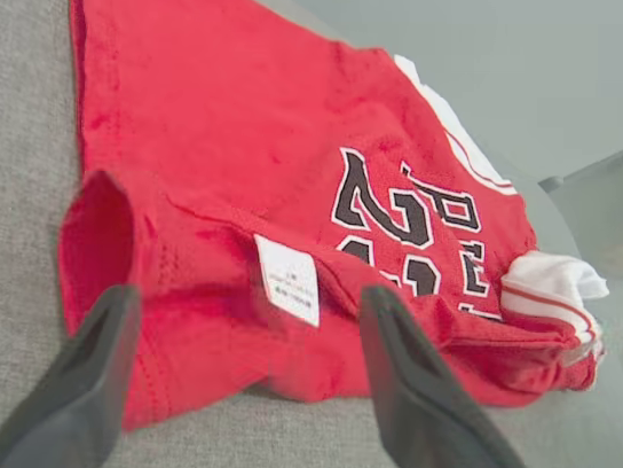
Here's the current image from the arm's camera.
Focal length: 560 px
pixel (65, 256) camera range: 6.8 inches.
depth at pixel (292, 445): 8.5 inches.
farther object (pixel (478, 452) | pixel (163, 290)): Pixel (163, 290).
nearer item, pixel (415, 164) vs pixel (36, 22): Pixel (36, 22).
pixel (75, 125) z-depth: 7.9 inches.
